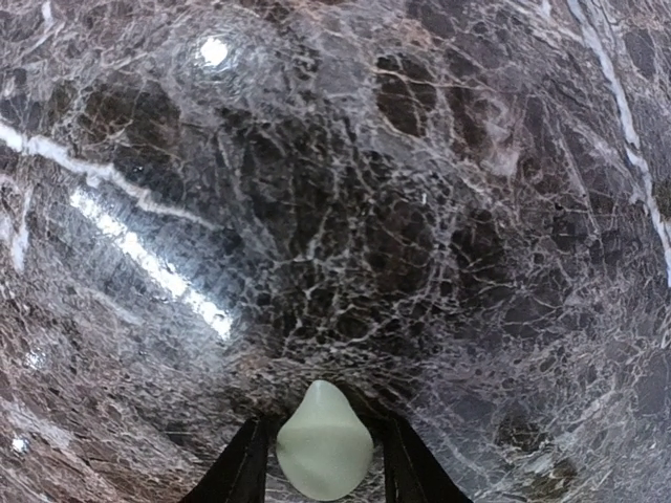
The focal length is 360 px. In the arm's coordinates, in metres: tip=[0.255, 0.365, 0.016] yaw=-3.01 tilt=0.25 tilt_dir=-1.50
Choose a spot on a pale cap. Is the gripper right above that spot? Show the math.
Pale cap: at (323, 456)
Where the gripper would land: (326, 434)
Gap right in the picture ≈ -0.002 m
Gap up in the picture ≈ 0.002 m
Picture right, in the arm's axes = (cos(yaw), sin(yaw)) = (cos(-3.01), sin(-3.01)) = (-0.991, -0.131)
Picture up, in the arm's axes = (-sin(yaw), cos(yaw)) = (0.131, -0.991)
Move = gap right × picture right + gap up × picture up = -0.002 × (-0.991, -0.131) + 0.002 × (0.131, -0.991) = (0.002, -0.002) m
Goal = tip + move = (0.255, 0.365) + (0.002, -0.002) = (0.257, 0.363) m
Length of the move = √(0.002² + (-0.002)²) = 0.003 m
Lined up (within 0.02 m)? 0.003 < 0.02, so yes
